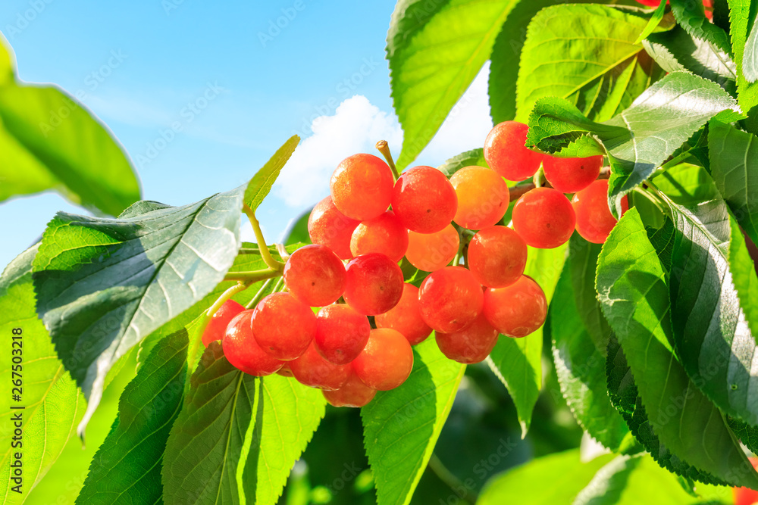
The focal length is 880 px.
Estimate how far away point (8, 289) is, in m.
0.285
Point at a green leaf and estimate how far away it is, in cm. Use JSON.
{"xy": [129, 278], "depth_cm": 23.4}
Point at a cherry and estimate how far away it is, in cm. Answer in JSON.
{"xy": [283, 325], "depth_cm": 26.0}
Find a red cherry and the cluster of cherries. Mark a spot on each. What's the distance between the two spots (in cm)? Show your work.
Red cherry: at (247, 348), depth ≈ 27.1 cm
Cluster of cherries: at (430, 245), depth ≈ 28.2 cm
Offset in the image plane ≈ 6.5 cm
Depth offset = 28.2 − 27.1 = 1.1 cm
Total distance = √(offset in the image plane² + depth offset²) = √(6.5² + 1.1²) = 6.6 cm
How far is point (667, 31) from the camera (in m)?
0.328
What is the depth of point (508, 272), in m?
0.276
